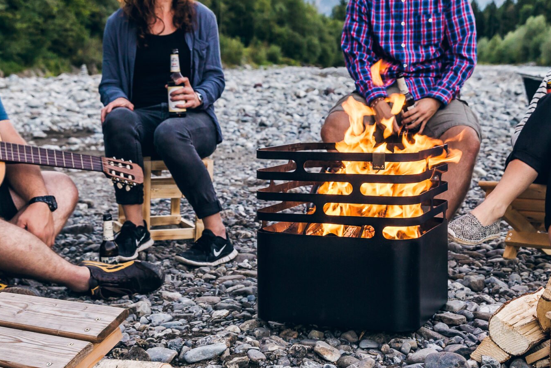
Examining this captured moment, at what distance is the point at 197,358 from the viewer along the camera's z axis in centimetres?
304

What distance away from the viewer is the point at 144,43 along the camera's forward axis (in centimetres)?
476

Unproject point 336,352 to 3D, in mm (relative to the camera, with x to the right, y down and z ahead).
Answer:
(272, 747, 3011)

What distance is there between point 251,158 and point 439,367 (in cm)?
595

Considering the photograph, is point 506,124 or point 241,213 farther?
point 506,124

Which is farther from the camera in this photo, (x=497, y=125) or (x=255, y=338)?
(x=497, y=125)

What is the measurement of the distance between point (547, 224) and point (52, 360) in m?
2.55

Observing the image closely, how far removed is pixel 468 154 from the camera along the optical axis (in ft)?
13.7

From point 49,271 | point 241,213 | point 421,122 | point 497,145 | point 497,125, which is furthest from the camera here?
point 497,125

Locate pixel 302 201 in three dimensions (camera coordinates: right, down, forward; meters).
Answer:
(0.13, 0.08, 3.22)

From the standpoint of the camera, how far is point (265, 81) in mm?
19082

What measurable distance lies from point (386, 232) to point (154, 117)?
83.2 inches

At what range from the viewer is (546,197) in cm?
359

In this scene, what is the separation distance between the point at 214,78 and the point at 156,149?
2.49 feet

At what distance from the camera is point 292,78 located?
22.8 metres

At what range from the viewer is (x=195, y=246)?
448cm

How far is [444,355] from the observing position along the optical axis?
288 centimetres

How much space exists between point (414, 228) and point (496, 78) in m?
26.3

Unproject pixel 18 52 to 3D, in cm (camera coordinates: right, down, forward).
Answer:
(-1067, -549, 2819)

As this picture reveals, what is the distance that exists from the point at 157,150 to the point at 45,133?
644cm

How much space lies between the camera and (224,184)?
7019 millimetres

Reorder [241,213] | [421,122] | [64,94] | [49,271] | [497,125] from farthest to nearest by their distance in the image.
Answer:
[64,94] → [497,125] → [241,213] → [421,122] → [49,271]

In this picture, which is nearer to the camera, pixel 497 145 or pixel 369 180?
pixel 369 180
